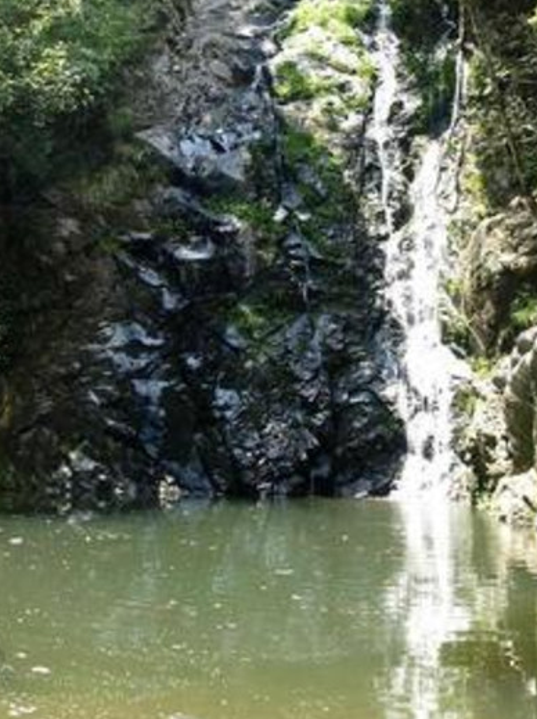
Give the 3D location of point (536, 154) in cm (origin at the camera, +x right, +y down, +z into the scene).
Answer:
(438, -335, 1743)

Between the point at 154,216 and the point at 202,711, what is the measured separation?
13964 millimetres

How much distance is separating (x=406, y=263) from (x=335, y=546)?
26.2ft

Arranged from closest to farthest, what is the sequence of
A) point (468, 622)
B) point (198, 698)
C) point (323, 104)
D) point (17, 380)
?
point (198, 698) → point (468, 622) → point (17, 380) → point (323, 104)

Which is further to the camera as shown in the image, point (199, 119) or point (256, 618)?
point (199, 119)

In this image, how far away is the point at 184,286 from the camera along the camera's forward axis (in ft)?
61.6

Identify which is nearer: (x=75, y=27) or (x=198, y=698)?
(x=198, y=698)

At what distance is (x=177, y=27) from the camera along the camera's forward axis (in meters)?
23.8

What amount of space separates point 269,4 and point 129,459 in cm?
1317

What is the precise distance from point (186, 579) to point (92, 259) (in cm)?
960

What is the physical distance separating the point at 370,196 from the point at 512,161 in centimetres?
333

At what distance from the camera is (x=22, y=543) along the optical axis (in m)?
12.2

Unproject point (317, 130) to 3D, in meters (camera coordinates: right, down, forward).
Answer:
(0.96, -4.46, 20.72)

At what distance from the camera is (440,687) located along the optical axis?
695cm

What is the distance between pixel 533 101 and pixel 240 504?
335 inches

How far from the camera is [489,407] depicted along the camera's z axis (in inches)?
637

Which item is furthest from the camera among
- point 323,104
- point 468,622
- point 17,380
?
point 323,104

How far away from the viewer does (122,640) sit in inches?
321

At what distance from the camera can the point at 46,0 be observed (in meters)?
17.9

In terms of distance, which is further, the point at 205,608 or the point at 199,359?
the point at 199,359

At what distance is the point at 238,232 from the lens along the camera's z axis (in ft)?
63.1

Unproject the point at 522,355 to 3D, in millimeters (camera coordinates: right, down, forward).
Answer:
(3400, -75, 14611)

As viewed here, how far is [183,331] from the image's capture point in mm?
18345
